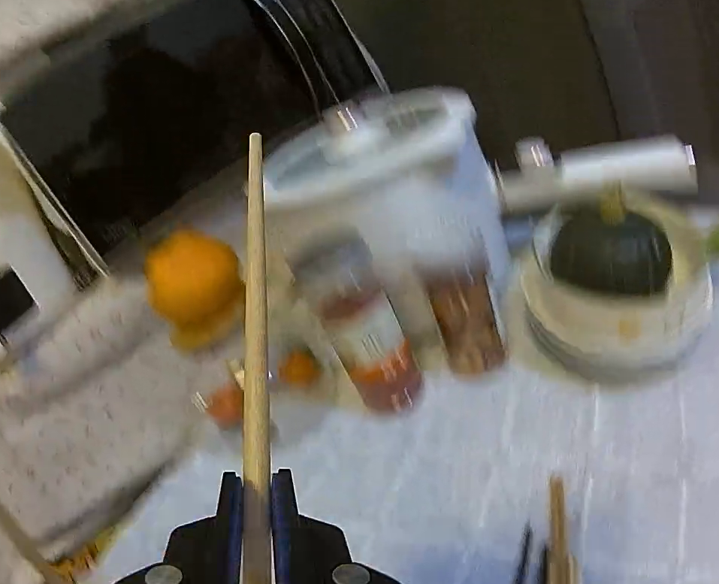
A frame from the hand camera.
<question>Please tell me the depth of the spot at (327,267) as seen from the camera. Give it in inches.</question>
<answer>About 12.5 inches.</answer>
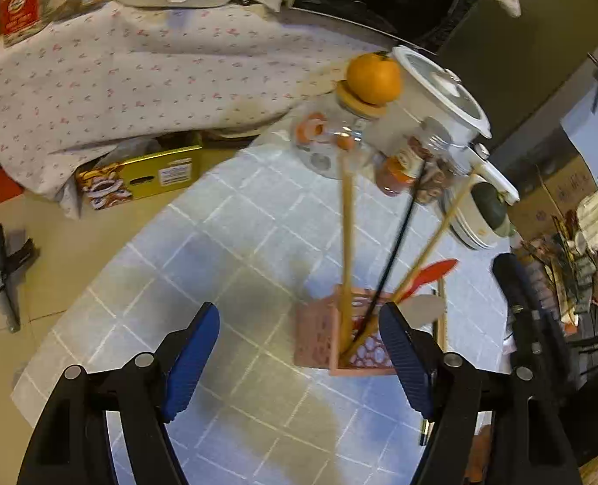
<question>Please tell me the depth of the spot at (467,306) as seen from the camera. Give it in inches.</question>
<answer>About 16.3 inches.</answer>
